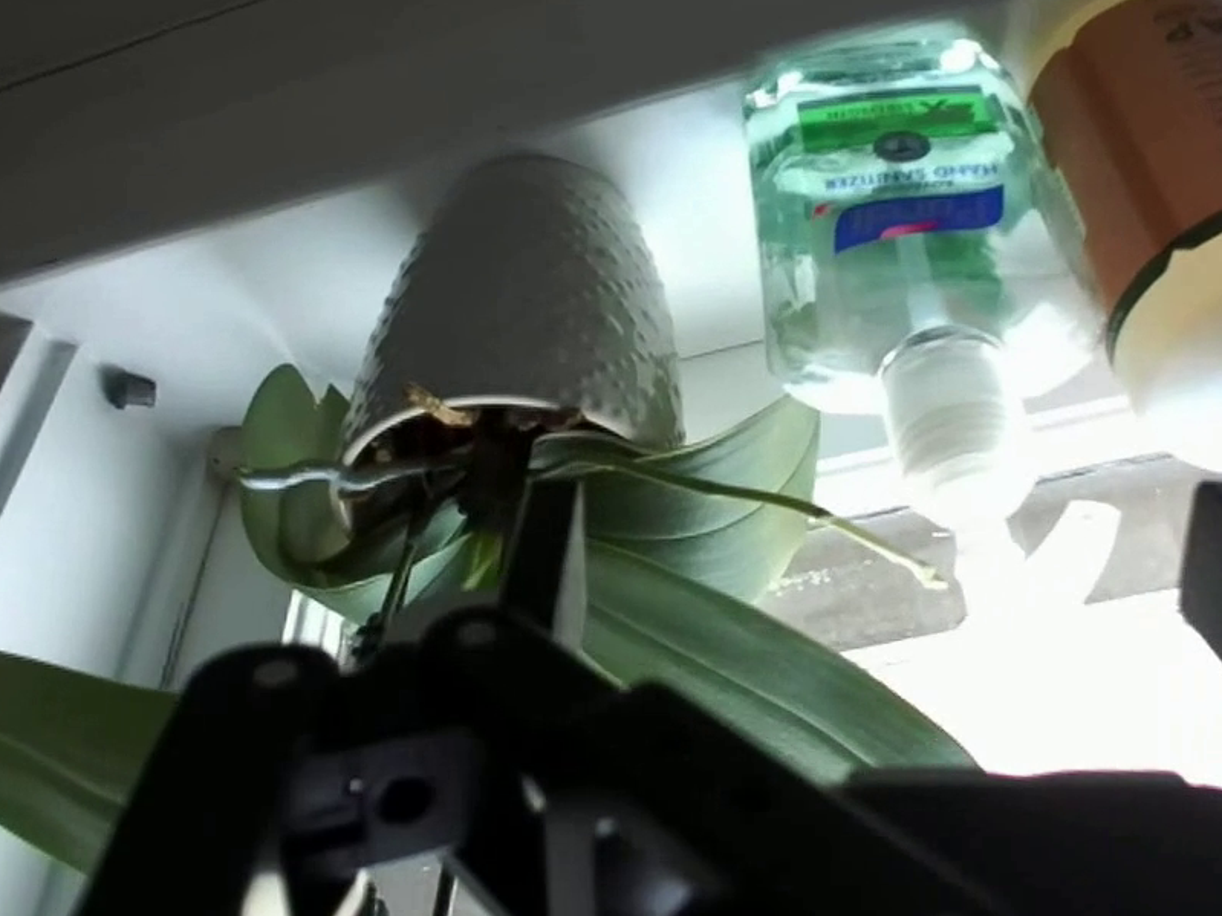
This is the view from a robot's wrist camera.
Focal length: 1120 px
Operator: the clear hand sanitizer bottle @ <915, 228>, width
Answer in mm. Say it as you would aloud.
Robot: sixty-five millimetres
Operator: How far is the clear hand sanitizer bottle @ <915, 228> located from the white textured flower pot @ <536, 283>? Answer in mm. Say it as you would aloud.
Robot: ninety millimetres
